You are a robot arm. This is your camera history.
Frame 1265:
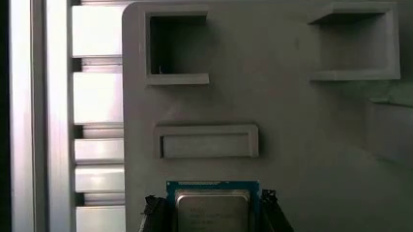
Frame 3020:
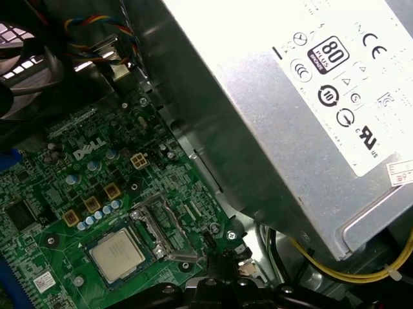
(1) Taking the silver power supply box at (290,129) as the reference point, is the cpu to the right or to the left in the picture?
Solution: left
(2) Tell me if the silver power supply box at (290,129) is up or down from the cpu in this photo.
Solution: up
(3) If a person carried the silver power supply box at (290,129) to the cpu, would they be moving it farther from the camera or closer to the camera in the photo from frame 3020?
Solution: farther
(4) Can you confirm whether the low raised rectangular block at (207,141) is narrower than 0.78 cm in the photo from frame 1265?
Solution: no
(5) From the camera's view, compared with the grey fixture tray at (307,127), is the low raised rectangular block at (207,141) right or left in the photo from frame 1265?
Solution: left
